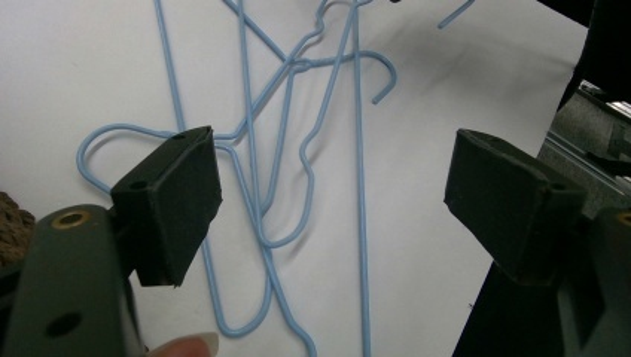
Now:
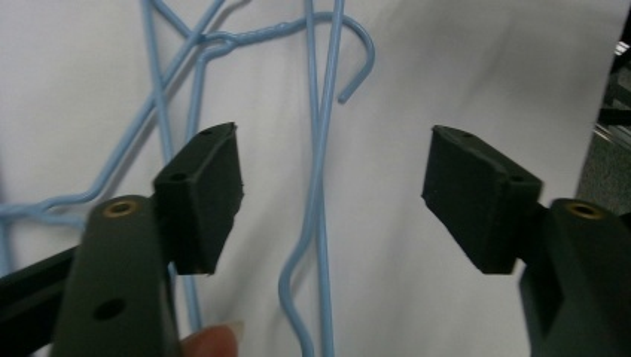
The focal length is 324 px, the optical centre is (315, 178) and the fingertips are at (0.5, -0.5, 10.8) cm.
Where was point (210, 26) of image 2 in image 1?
[297, 54]
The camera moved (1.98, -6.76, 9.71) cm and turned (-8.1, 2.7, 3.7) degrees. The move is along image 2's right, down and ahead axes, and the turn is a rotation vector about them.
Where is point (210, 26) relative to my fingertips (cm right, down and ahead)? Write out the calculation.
Match in image 1: (297, 54)
Lens distortion: small
Without the rotation = (297, 54) rotated by (8.1, -2.7, -3.7) degrees = (270, -1)
Shift in x = 270 − 210 = 60 px
Pixels from centre = 270 − 315 = -45 px
Depth = (focal length × move right − pixels from centre × move ahead) / shift = (324 × 1.98 − (-45) × 9.71) / 60 = (641.52 − (-436.95)) / 60 = 1078.47 / 60 = 18.0 cm
Right of the camera ≈ -5.9 cm
Down from the camera ≈ -8.6 cm
From the fingertips = (right, down, depth) − fingertips = (-5.9, -8.6, 18.0) − (0.5, -0.5, 10.8) = (-6.4, -8.1, 7.2) cm
Between the fingers? no
